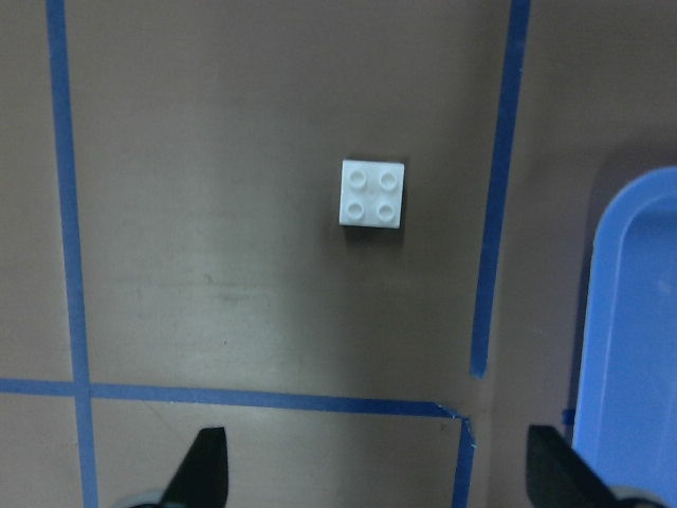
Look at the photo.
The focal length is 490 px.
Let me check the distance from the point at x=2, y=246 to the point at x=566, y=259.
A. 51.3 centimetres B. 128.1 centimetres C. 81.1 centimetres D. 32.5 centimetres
D
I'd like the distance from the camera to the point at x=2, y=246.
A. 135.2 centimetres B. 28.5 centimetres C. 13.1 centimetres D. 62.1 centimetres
B
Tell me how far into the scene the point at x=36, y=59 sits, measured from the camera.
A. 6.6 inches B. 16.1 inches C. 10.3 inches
C
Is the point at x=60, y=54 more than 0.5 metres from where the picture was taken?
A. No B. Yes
A
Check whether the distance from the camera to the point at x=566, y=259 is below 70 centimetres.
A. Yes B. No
A
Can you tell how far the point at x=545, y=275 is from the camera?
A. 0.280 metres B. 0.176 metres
A
